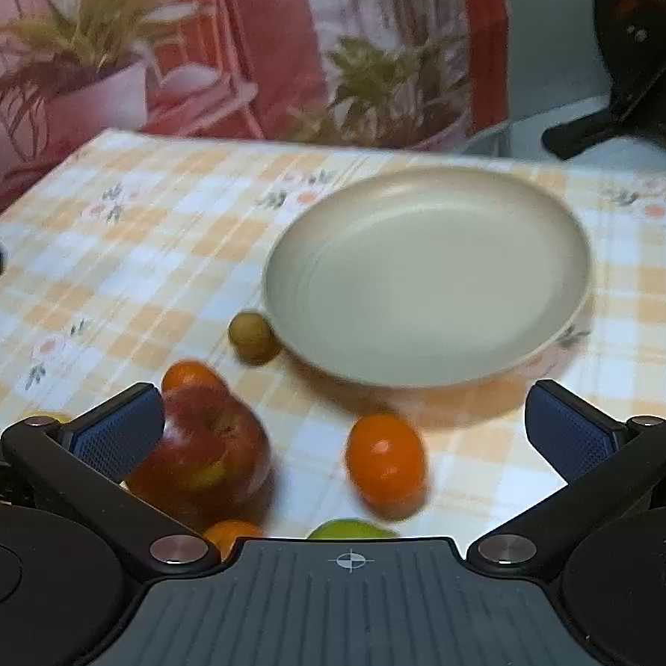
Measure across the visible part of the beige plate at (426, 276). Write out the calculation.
Real span ≈ 19.1 cm
Edge pixels: (264, 292), (590, 263)
Span in pixels = √((590 - 264)² + (292 - 263)²) = 327 px
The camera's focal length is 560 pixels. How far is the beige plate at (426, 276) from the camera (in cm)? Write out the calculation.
Distance from the camera = focal length · real span / span in pixels = 560 · 19.1 / 327 = 32.7 cm
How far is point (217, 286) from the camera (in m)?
0.38
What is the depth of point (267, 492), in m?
0.25
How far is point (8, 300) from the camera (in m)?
0.41
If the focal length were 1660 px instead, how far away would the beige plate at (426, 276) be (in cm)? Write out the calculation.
Distance from the camera = focal length · real span / span in pixels = 1660 · 19.1 / 327 = 97.0 cm
